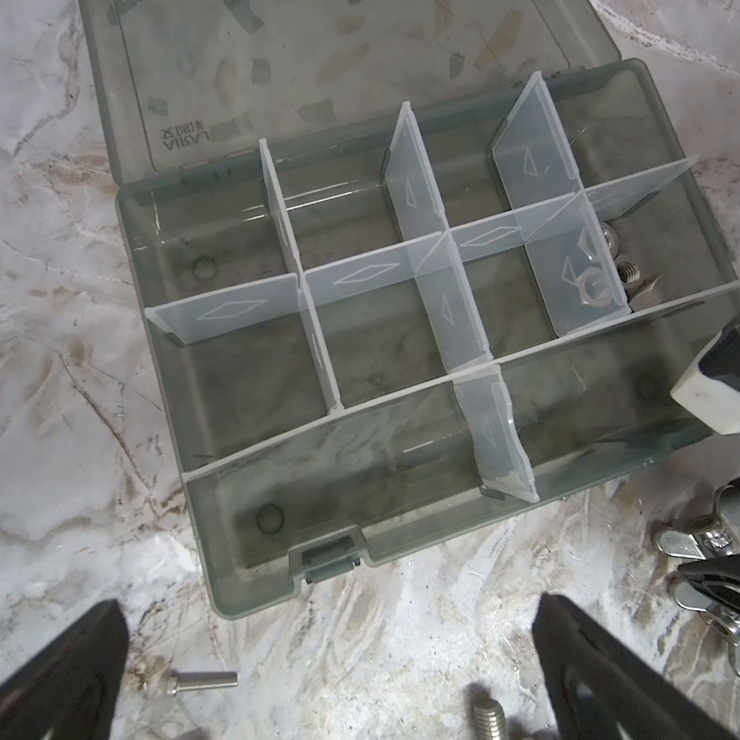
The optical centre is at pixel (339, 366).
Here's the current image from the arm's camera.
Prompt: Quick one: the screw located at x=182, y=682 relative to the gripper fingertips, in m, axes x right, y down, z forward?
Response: (-0.079, 0.093, 0.124)

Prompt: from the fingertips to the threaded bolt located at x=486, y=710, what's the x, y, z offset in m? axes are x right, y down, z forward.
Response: (0.079, 0.105, 0.121)

